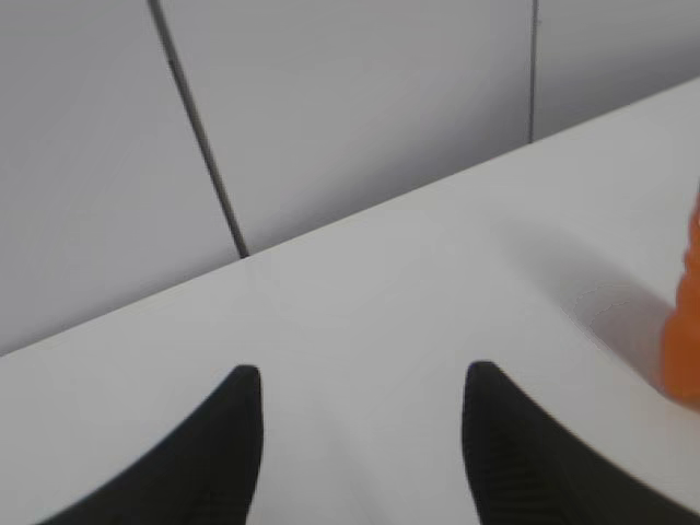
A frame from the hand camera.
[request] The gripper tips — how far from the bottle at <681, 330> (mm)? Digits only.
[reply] 227
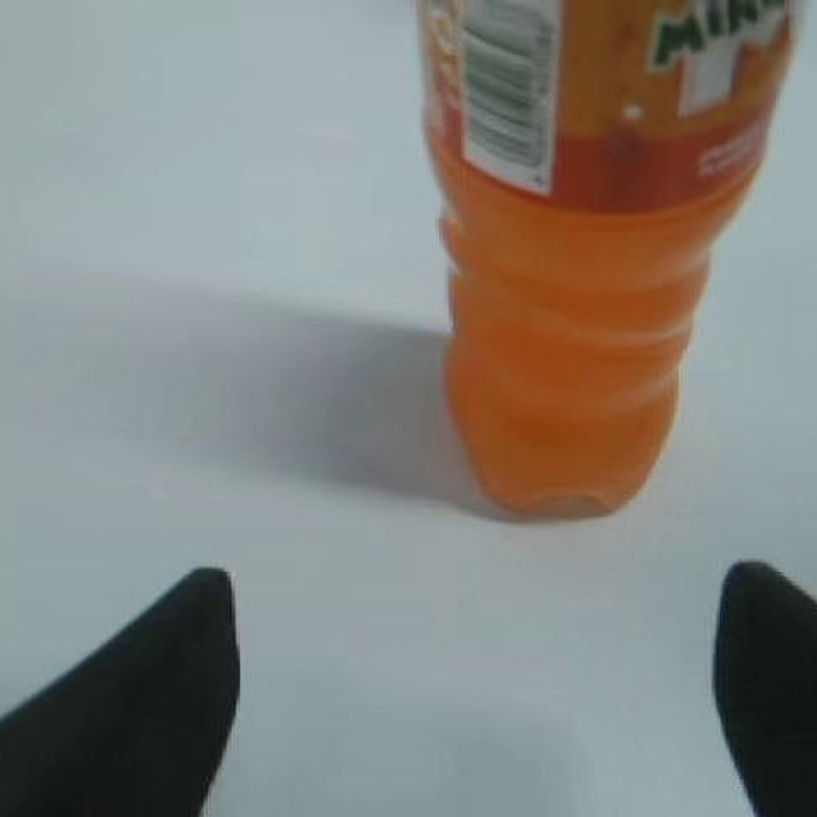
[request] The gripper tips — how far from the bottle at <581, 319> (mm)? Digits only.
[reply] 69
